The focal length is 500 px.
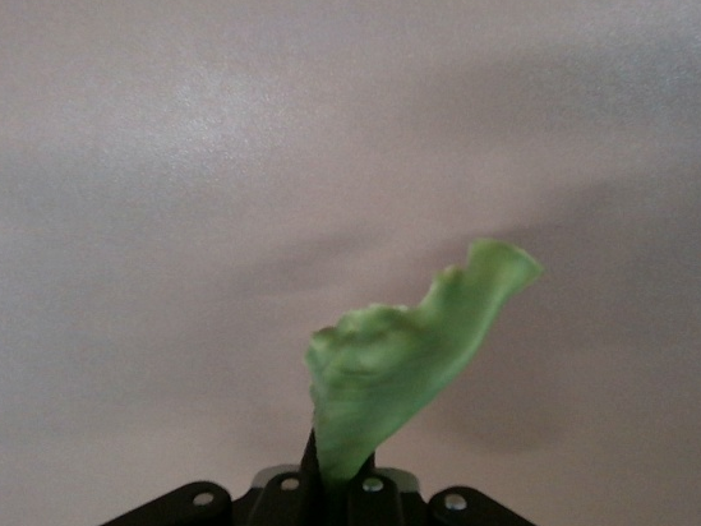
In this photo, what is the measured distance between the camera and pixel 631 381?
0.230 metres

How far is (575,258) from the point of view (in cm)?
21.6

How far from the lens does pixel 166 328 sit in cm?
25.0

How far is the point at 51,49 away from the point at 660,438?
33.4cm

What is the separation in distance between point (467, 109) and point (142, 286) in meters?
0.172

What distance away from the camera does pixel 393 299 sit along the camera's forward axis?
231mm

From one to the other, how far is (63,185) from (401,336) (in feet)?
0.619

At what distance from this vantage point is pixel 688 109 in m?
0.194

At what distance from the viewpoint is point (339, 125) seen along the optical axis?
0.212 meters

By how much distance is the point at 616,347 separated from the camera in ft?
0.741

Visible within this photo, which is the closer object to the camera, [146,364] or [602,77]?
[602,77]

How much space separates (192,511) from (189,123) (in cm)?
16.4

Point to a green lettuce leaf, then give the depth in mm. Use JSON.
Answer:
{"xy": [396, 359], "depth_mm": 124}

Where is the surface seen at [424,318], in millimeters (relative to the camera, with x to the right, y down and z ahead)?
(20, 15, 132)

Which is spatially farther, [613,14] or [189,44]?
[189,44]

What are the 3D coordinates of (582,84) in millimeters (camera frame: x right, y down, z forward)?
(94, -72, 196)

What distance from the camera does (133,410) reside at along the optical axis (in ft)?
0.874

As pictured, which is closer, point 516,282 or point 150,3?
point 516,282
